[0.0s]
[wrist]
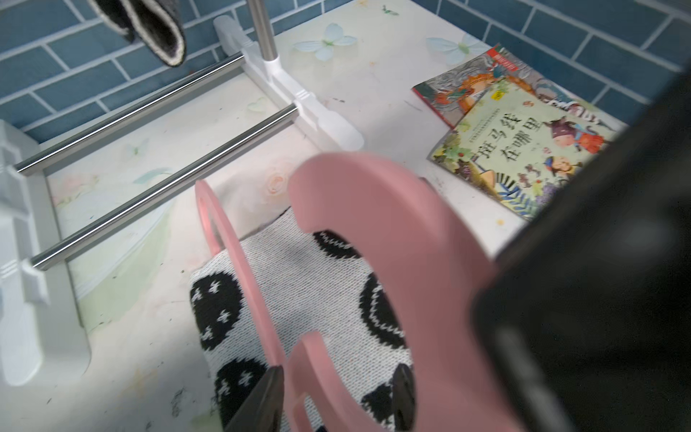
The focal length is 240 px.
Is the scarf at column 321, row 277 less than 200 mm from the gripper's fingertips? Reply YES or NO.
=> YES
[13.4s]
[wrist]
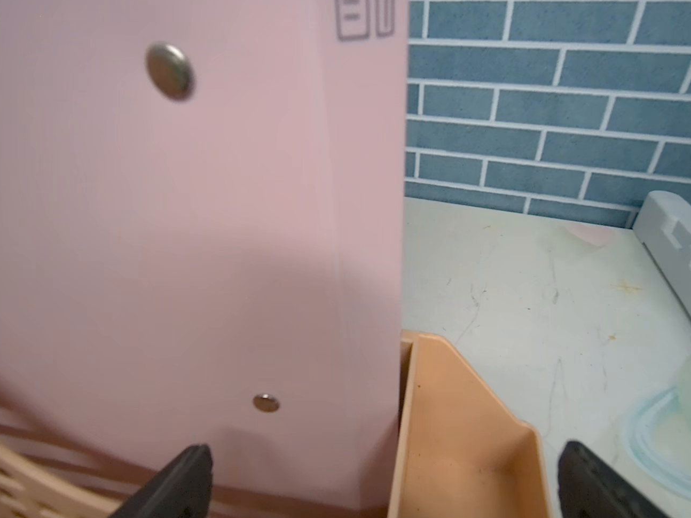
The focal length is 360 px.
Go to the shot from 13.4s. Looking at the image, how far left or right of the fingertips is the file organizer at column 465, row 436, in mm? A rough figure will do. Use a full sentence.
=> The horizontal offset in the image from the tool tip to the file organizer at column 465, row 436 is 43 mm right.
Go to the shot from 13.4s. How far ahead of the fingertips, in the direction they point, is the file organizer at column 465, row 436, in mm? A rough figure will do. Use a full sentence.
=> Depth-wise, along the approach, the file organizer at column 465, row 436 lies in front of the fingers by 63 mm.
